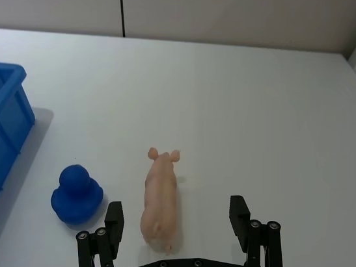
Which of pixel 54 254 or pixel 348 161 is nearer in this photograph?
pixel 54 254

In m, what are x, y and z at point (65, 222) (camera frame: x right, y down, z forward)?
(-0.100, 0.079, 0.222)

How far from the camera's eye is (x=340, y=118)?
1.238 feet

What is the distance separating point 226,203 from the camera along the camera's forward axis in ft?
0.877

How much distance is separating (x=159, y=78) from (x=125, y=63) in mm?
68

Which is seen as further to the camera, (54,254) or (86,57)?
(86,57)

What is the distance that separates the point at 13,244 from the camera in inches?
8.54

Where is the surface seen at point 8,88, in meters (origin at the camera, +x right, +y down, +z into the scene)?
(-0.172, -0.046, 0.254)

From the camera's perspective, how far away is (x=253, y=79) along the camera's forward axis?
1.407 ft

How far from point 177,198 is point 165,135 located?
9.1cm

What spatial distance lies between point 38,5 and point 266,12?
40.6cm

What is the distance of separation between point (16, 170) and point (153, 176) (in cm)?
15.4

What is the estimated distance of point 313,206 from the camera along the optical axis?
0.897ft

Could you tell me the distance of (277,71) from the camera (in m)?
0.451

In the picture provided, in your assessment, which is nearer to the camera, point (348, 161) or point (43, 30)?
point (348, 161)

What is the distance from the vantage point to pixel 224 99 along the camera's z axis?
387mm

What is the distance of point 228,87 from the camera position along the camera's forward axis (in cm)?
40.8
